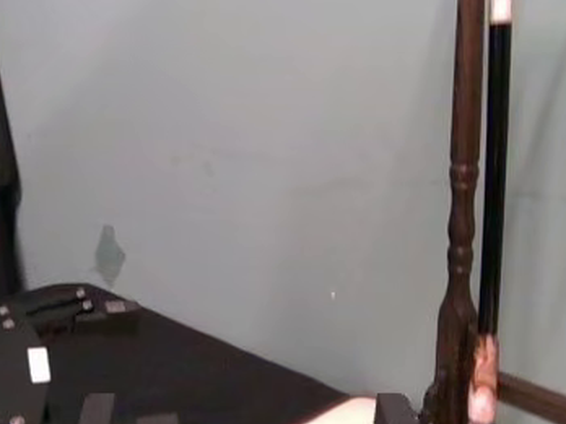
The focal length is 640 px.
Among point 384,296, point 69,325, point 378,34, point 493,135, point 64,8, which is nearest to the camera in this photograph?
point 493,135

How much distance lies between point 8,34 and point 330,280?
1.884ft

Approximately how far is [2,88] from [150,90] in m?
0.332

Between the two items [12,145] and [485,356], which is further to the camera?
[12,145]

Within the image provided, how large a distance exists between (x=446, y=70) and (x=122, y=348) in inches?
15.00

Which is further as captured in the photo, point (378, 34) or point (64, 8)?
point (64, 8)

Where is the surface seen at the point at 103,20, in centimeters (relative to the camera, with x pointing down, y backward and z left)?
(-20.4, -66.3, 19.1)

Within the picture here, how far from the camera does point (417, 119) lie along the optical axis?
1.463 ft

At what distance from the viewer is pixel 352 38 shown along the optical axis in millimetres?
468

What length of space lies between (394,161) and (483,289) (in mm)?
183

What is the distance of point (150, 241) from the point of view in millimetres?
682

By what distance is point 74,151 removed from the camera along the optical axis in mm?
756

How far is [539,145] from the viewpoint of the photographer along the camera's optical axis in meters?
0.392

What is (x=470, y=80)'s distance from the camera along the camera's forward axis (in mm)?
294

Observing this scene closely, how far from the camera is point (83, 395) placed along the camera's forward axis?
513 millimetres

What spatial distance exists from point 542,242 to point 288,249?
21.0 cm

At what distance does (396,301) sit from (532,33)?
0.204m

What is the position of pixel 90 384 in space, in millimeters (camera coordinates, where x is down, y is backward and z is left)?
(147, -532, 164)

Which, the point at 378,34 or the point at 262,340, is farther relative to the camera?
the point at 262,340

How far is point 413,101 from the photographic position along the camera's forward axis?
1.458 feet

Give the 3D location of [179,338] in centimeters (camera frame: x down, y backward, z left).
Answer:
(12.4, -61.8, 10.1)

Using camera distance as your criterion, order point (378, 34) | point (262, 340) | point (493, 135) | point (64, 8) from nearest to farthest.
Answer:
1. point (493, 135)
2. point (378, 34)
3. point (262, 340)
4. point (64, 8)

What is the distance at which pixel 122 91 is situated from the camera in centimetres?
66.5
